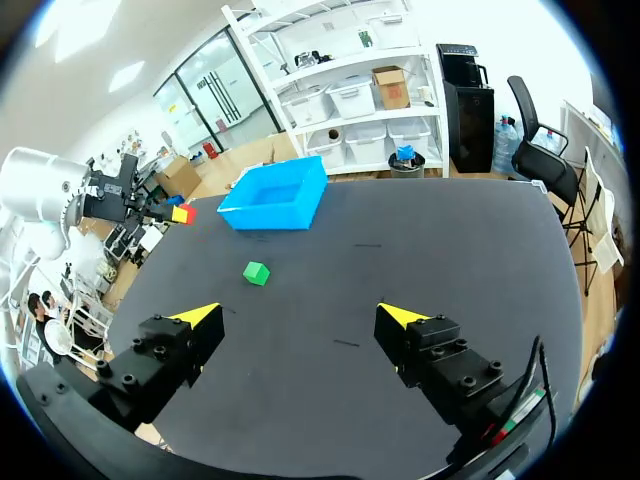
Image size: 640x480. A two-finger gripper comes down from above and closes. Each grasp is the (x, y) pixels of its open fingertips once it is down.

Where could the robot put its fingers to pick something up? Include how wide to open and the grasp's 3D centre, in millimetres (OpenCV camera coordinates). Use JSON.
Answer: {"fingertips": [[257, 293], [261, 260]], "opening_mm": 72, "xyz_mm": [-88, 79, 372]}

